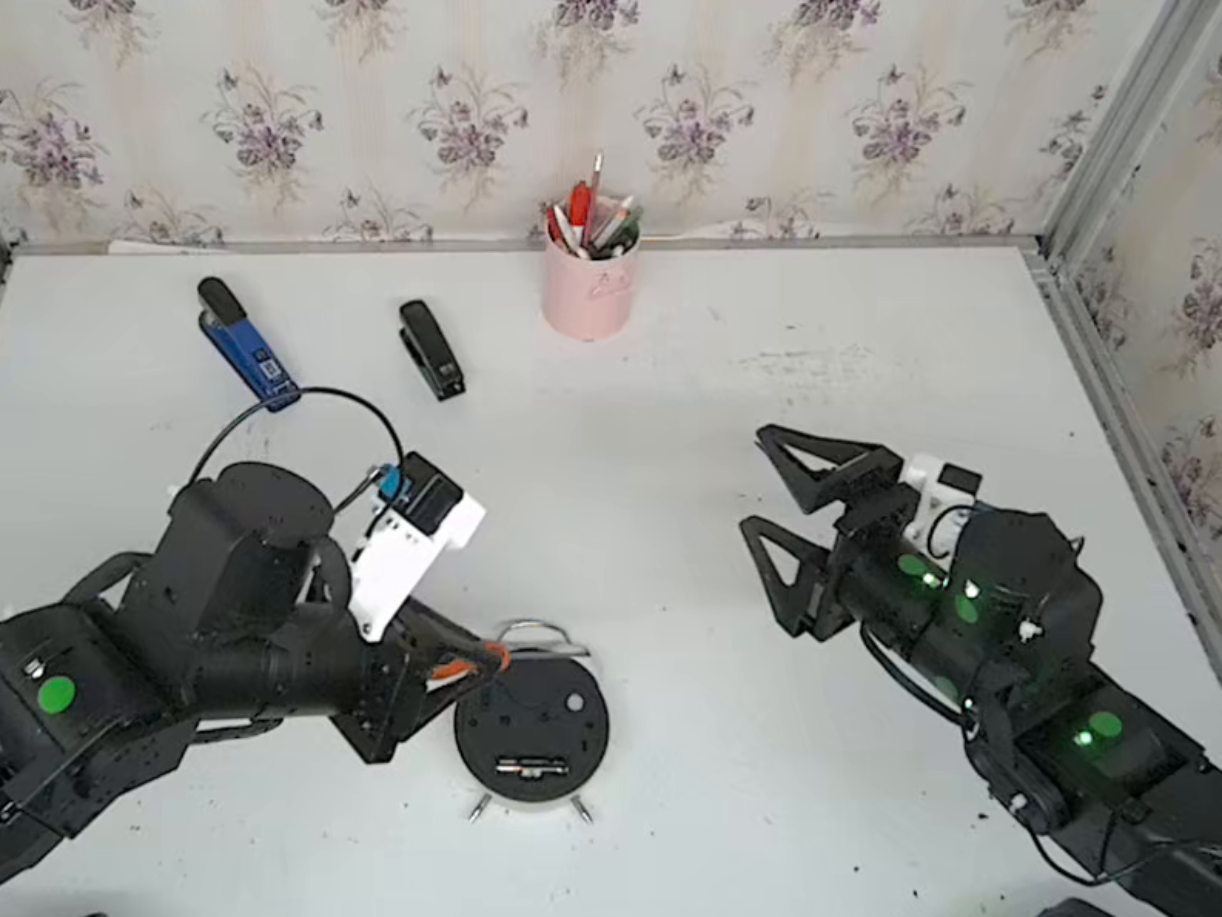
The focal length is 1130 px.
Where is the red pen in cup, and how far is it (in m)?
(581, 194), 1.091 m
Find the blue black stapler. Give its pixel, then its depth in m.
(241, 342), 1.101 m
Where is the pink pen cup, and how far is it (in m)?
(589, 276), 1.085 m
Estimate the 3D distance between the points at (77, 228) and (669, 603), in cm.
76.1
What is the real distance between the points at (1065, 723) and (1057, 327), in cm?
71.2
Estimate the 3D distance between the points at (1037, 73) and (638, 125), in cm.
39.4
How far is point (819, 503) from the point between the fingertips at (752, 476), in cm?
9.1
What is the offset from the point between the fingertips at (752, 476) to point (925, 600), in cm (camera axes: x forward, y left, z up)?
-11.3, -7.3, -5.8
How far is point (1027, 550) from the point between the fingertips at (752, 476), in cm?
20.8
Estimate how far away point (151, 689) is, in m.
0.479
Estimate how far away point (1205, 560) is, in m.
1.047
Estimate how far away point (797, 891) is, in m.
0.819
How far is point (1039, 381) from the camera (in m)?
1.131
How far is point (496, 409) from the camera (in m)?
1.117
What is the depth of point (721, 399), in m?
1.121
